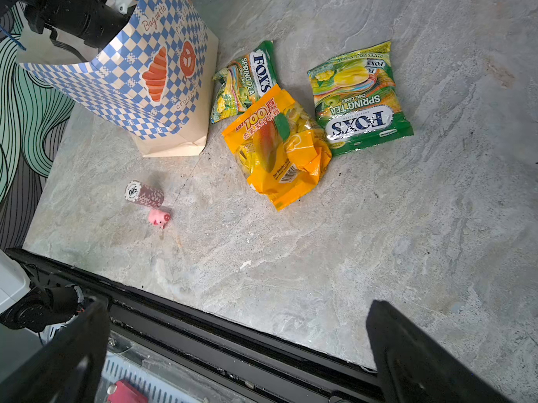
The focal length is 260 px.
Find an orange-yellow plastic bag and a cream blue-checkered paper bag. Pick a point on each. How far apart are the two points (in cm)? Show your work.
Orange-yellow plastic bag: at (274, 138), depth ≈ 41.2 cm
Cream blue-checkered paper bag: at (145, 84), depth ≈ 37.4 cm
Difference in the image plane ≈ 20.2 cm
Depth difference = 41.2 - 37.4 = 3.8 cm
Total distance = √(difference in the image plane² + depth difference²) = √(20.2² + 3.8²) = 20.6 cm
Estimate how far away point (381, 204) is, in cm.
38.8
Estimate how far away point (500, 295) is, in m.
0.31
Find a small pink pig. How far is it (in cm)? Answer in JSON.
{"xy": [160, 217], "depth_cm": 50.7}
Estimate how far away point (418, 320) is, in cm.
33.3
